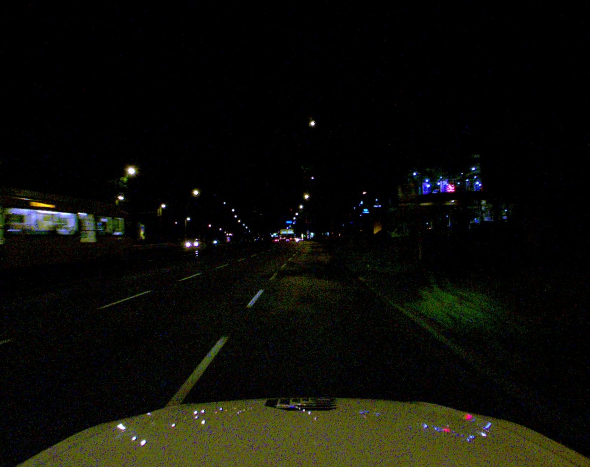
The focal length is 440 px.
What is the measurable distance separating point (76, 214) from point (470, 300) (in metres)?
21.2

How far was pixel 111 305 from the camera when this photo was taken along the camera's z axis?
1012 cm

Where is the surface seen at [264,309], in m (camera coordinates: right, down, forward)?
(-0.63, 1.58, 9.28)

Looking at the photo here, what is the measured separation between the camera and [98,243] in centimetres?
2456

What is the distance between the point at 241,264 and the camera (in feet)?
80.5

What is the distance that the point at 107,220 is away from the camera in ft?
93.9

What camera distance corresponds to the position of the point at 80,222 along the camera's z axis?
22.7 m

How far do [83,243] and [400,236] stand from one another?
3910cm

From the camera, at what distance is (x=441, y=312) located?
7.20 m

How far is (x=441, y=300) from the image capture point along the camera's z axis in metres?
7.59

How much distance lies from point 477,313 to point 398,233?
48567mm

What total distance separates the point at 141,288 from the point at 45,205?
10077 mm

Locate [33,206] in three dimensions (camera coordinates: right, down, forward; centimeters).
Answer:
(-1139, -116, 1912)

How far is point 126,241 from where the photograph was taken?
92.2ft

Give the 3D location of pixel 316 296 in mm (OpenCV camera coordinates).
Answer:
(589, 1593, 11282)

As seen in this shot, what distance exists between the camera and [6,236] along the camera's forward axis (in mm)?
17326

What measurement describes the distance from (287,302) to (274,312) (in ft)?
4.22
